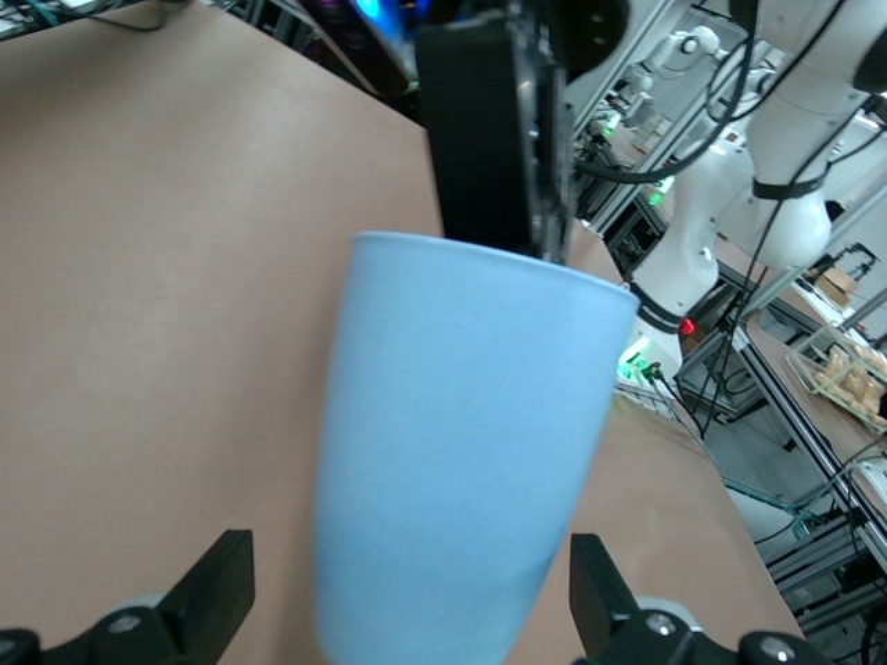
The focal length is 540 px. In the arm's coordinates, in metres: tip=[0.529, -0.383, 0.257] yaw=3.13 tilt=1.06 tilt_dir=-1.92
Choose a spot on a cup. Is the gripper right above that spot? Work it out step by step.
Cup: at (458, 471)
Spot straight below the gripper: (414, 541)
Gap right in the picture ≈ -0.007 m, ignoring height (the point only appears right of the landing spot because of the viewpoint)
Gap up in the picture ≈ -0.002 m
Picture right, in the arm's axes = (cos(yaw), sin(yaw)) = (cos(3.13), sin(3.13)) = (-1.000, 0.012)
Picture up, in the arm's axes = (-sin(yaw), cos(yaw)) = (-0.012, -1.000)
Move = gap right * picture right + gap up * picture up = -0.007 * (-1.000, 0.012) + (-0.002) * (-0.012, -1.000) = (0.007, 0.002) m
Target = tip + move = (0.529, -0.383) + (0.007, 0.002) = (0.536, -0.381) m
Distance to move = sqrt(0.007^2 + 0.002^2) = 0.007 m
Lined up (within 0.02 m)? 0.007 < 0.02, so yes
